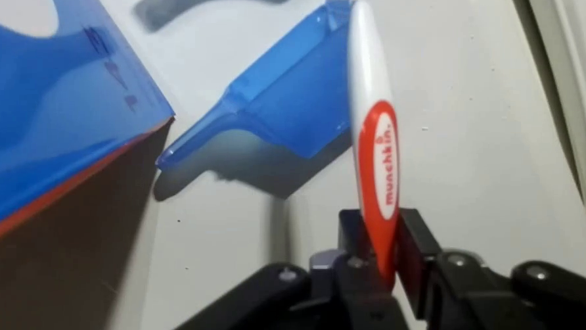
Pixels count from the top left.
The range from the camera to the red-and-white utensil @ (374, 107) is 15 cm.
The camera is separated from the blue scoop @ (290, 94) by 23 cm.
Checking the spot at (220, 182) against the spot at (327, 119), the one with less depth is the spot at (327, 119).
From the lens, the spot at (205, 260) is about 30 cm away.
The direct distance between the red-and-white utensil @ (374, 107) and the spot at (272, 281) works out to 6 cm.
